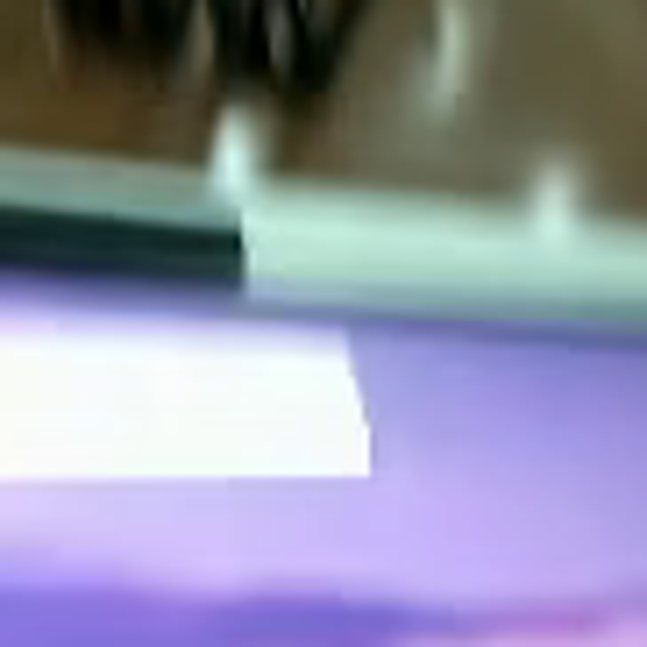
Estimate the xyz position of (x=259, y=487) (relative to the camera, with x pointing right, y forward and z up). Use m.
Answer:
(-0.036, 0.947, -0.091)

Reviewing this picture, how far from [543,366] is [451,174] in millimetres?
1392

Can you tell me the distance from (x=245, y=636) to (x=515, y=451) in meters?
0.259

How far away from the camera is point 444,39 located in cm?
274.0

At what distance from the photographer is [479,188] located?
2508mm

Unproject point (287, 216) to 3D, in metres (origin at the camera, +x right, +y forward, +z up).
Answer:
(-0.022, 1.080, 0.067)

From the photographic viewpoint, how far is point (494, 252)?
3.753ft

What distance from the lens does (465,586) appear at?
3.134 feet

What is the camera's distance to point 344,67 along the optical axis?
2572 millimetres

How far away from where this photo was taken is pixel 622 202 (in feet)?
8.660

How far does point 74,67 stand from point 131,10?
0.374 ft

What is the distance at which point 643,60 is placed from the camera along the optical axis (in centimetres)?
296.5

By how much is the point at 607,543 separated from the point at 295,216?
11.07 inches

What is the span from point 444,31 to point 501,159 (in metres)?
0.288

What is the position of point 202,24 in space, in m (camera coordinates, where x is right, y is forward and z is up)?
(-0.169, 2.425, 0.416)

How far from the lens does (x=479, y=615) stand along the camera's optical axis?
943 millimetres

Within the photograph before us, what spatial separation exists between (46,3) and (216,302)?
1447 mm

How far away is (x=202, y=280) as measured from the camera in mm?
1033
